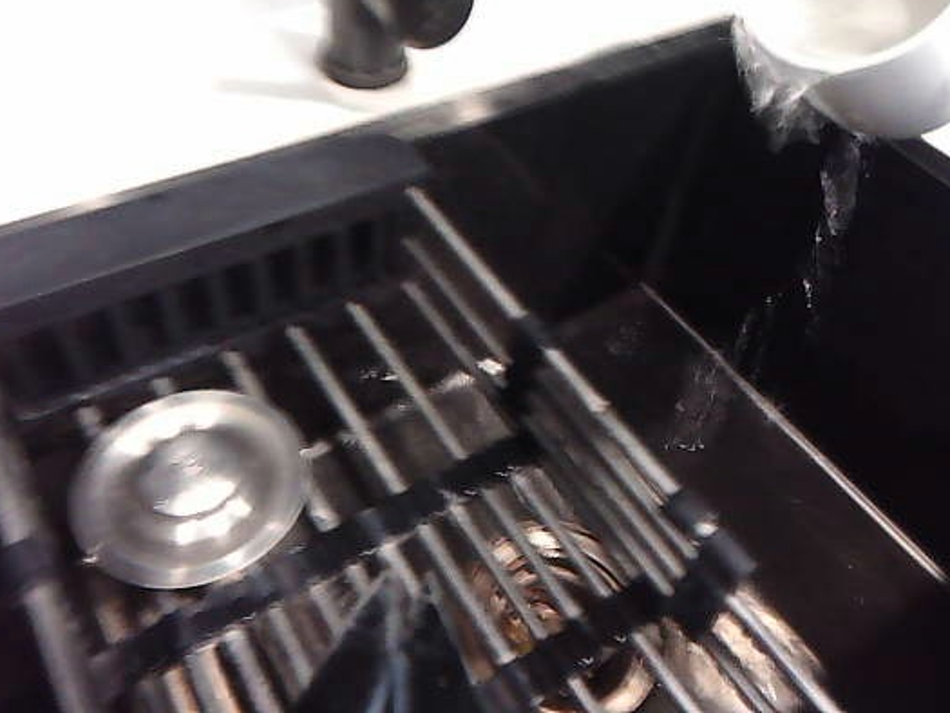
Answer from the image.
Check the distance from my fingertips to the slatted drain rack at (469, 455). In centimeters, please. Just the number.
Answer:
27.0
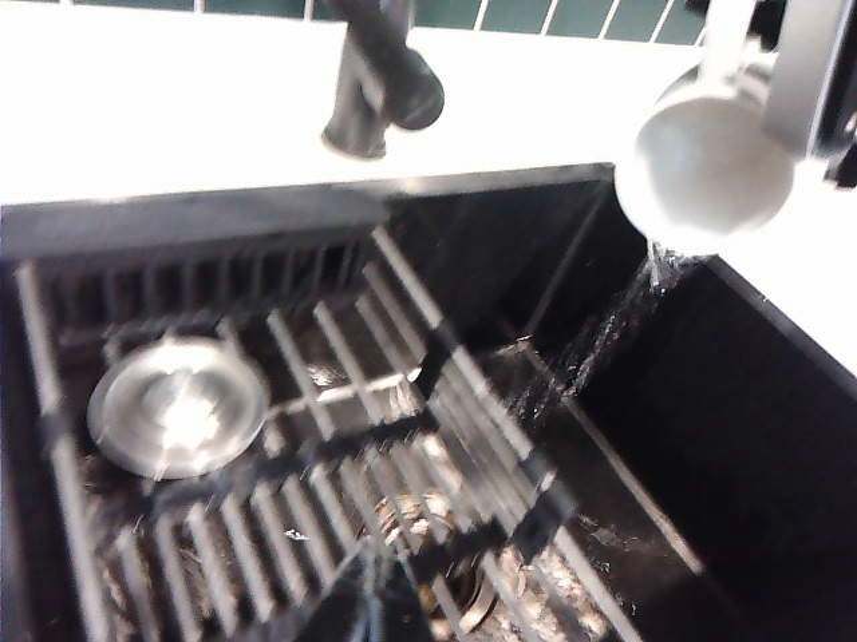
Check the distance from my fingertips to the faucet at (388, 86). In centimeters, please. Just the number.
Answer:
30.9
